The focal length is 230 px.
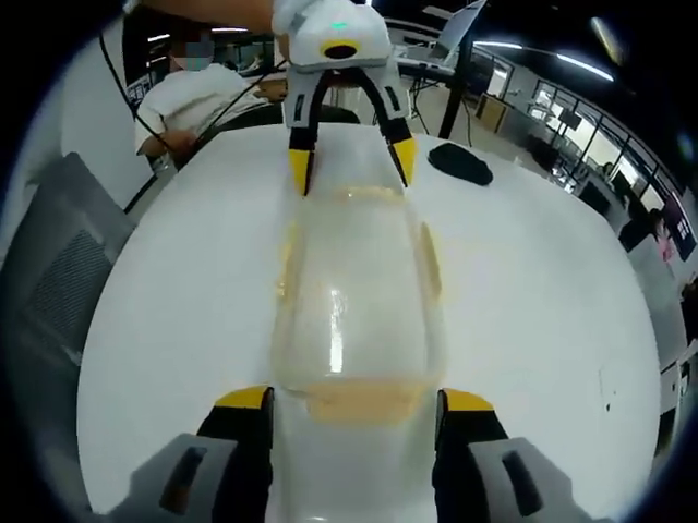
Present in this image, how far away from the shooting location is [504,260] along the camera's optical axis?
200 mm

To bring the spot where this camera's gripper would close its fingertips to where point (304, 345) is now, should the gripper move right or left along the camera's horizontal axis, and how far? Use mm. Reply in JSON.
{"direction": "left", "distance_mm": 41}

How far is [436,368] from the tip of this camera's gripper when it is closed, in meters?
0.049

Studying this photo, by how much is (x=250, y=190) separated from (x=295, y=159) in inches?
2.75

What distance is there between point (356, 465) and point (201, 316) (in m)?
0.148

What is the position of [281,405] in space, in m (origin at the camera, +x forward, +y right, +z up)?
(0.120, -0.042, -0.078)

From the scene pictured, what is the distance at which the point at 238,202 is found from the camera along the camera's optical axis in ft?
0.712

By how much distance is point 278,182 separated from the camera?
0.238 m

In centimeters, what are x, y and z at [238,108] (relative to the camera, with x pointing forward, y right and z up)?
(58.2, -40.1, 60.7)

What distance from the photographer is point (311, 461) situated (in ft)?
0.335

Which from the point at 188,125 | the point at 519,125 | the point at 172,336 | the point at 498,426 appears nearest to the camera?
the point at 498,426

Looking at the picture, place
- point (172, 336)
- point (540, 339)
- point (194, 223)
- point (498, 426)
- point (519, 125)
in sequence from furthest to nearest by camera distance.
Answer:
point (519, 125) > point (194, 223) > point (540, 339) > point (172, 336) > point (498, 426)

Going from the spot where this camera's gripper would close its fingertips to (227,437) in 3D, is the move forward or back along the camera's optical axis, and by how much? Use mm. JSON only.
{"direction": "back", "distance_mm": 67}

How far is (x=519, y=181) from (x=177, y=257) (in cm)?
54.0

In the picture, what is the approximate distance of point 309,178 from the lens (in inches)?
8.45

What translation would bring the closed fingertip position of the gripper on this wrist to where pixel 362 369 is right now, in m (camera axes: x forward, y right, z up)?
(0.009, -0.004, -0.003)

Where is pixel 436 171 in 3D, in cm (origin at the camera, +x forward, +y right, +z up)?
(28.3, 12.2, 15.0)

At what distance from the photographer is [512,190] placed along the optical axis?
295mm

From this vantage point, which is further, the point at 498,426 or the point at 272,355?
the point at 272,355

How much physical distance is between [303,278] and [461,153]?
0.286 metres

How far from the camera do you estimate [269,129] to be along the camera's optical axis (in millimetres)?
339

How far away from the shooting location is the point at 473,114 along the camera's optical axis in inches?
132.25

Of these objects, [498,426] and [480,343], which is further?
[480,343]

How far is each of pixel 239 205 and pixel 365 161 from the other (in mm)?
170

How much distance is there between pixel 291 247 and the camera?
0.186m

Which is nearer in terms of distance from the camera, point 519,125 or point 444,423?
point 444,423

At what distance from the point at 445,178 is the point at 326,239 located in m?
0.200
